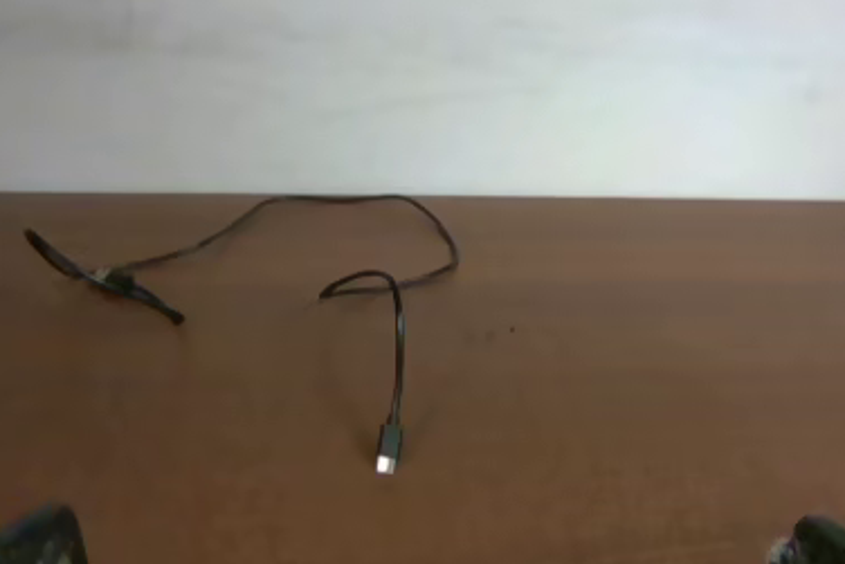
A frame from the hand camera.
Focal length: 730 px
side shift to align with the small plug @ (389, 439)	2.9 cm to the left
the small plug @ (389, 439) distance along gripper axis	21.8 cm
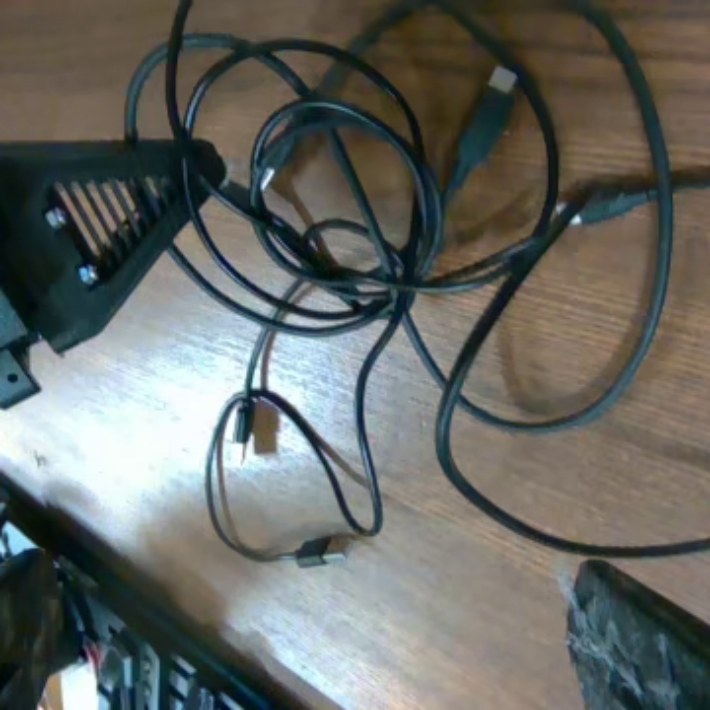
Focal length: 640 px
the small plug @ (322, 551) distance along gripper axis	17.6 cm
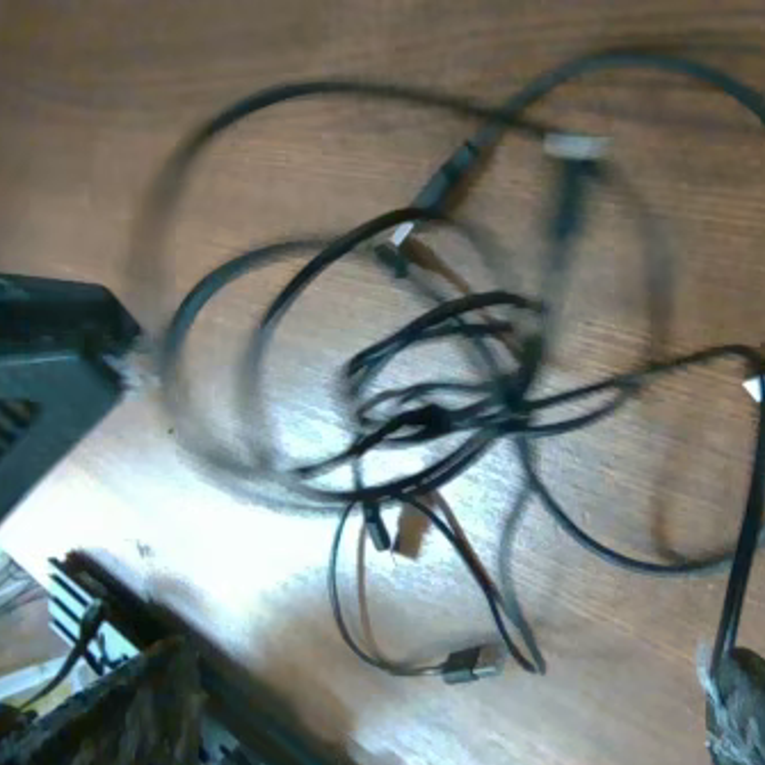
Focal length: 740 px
the small plug @ (476, 663) distance along gripper axis	17.3 cm
